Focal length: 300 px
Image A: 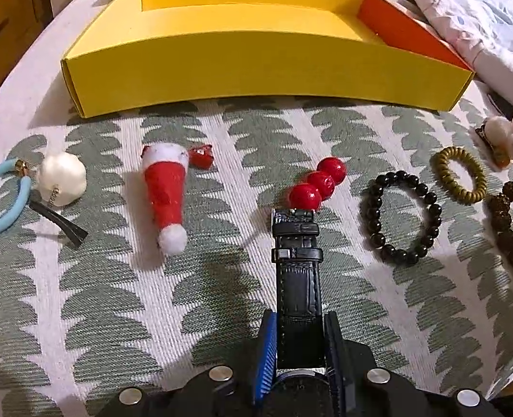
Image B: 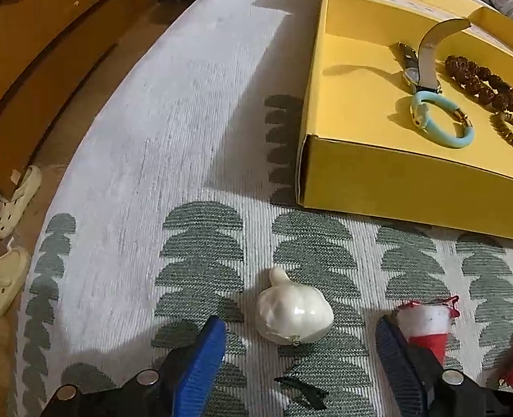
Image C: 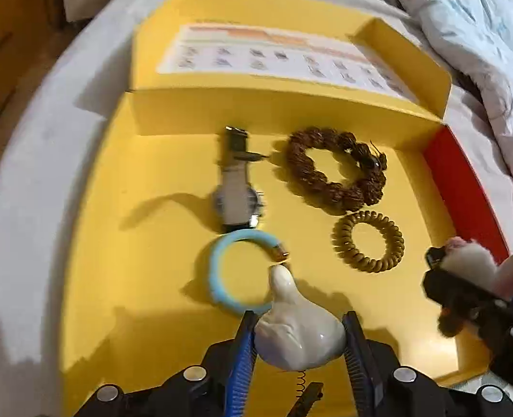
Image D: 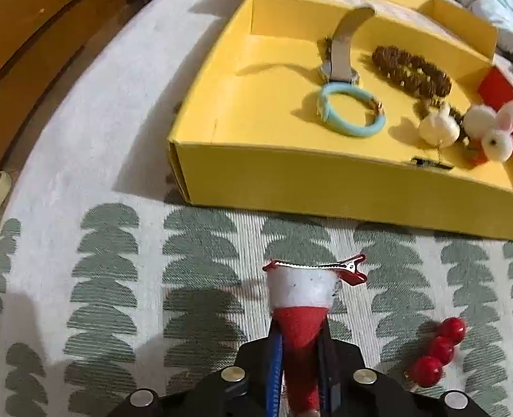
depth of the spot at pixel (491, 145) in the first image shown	23.5cm
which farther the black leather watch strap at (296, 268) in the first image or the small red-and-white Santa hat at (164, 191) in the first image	The small red-and-white Santa hat
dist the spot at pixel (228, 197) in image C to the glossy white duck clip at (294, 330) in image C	13.2cm
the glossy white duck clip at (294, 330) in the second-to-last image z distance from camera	9.4cm
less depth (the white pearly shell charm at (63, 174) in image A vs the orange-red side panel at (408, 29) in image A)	The white pearly shell charm
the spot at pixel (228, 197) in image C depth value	21.2cm
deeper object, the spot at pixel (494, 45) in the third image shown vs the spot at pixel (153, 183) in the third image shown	The spot at pixel (494, 45) in the third image shown
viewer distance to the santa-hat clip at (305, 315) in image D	9.7cm
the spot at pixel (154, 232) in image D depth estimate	17.6cm
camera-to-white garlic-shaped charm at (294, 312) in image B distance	11.4cm
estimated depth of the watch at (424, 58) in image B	21.1cm
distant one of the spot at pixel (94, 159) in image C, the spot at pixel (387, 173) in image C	The spot at pixel (387, 173) in image C
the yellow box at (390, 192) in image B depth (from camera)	14.2cm
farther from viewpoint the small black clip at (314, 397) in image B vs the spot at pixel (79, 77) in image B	The spot at pixel (79, 77) in image B
